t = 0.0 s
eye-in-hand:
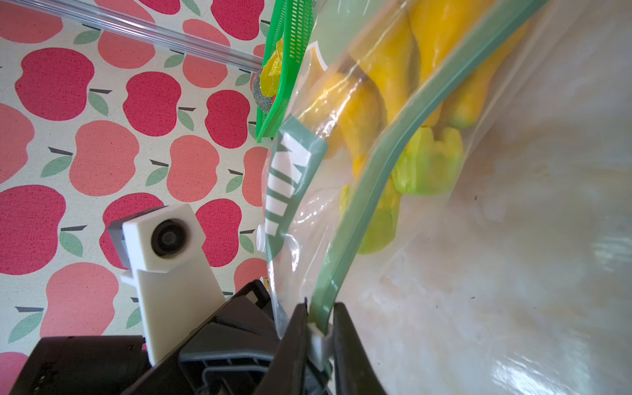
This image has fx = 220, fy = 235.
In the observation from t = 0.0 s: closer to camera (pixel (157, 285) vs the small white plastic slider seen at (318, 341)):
the small white plastic slider seen at (318, 341)
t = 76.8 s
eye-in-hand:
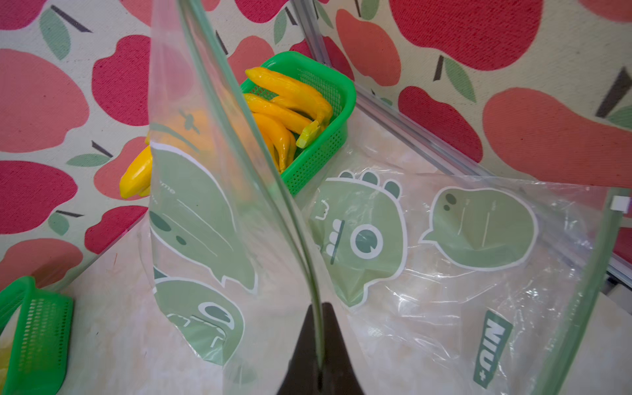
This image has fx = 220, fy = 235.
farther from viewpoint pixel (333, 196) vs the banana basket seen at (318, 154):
the banana basket seen at (318, 154)
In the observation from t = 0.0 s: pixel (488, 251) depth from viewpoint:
14.7 cm
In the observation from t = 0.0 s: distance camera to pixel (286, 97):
40.9 cm
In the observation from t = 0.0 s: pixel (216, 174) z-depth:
67.1 cm
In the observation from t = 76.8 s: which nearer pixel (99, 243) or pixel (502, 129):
pixel (502, 129)
